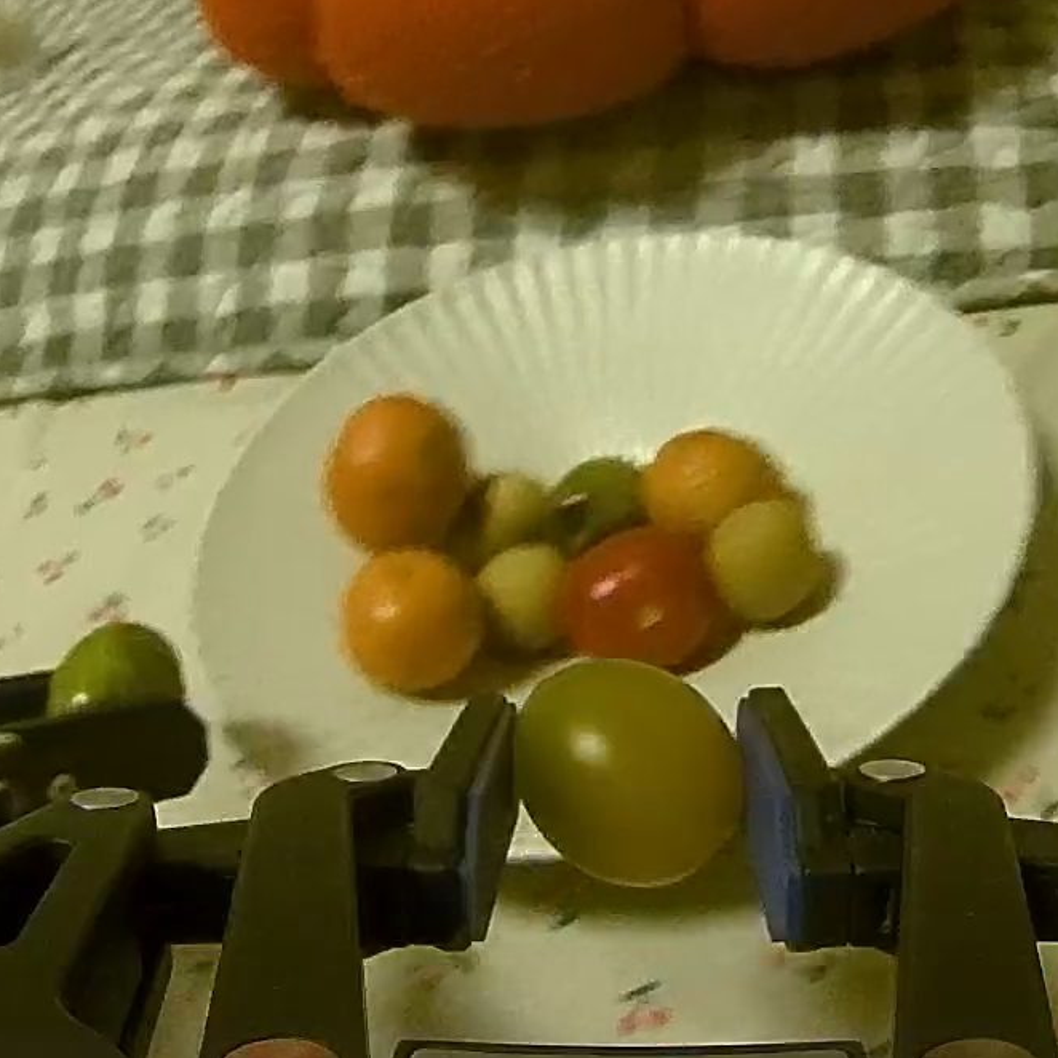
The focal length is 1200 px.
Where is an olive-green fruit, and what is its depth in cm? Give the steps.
Pixel: (624, 772)
Edge pixels: (628, 660), (628, 887)
Span in the image = 887 - 660 = 227 px
Actual span ≈ 2.6 cm
Distance = focal length · actual span / span in the image = 1200 · 2.6 / 227 = 13.7 cm
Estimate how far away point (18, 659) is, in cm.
33.6
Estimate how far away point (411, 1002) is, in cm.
23.0
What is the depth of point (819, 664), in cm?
25.2
